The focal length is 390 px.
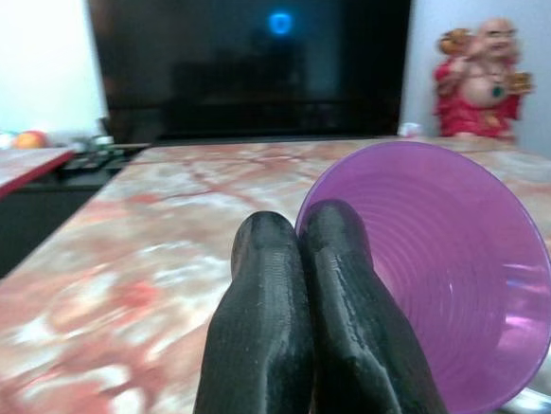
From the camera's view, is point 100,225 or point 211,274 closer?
point 211,274

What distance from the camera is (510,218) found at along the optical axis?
0.405 ft

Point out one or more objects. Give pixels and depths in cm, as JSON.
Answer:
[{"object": "cup", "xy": [445, 267], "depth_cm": 13.9}]

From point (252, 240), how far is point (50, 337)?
1.078 feet

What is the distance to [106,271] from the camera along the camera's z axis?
43.2 centimetres

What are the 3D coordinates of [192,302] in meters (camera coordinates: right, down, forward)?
(-0.080, 0.093, 0.371)

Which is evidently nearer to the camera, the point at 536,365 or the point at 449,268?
the point at 536,365

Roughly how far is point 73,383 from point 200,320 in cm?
10.9

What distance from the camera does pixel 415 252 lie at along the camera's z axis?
14.5 centimetres

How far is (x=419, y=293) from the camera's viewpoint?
144 millimetres

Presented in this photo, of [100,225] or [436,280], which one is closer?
[436,280]

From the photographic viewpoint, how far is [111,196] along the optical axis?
66.2 centimetres

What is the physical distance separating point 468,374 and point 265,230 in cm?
7.8

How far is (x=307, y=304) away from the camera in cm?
6.8

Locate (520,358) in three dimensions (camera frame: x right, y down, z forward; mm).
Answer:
(68, 42, 108)

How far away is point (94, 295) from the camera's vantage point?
0.39m

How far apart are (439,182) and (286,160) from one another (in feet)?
2.35

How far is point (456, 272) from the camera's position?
0.448 feet
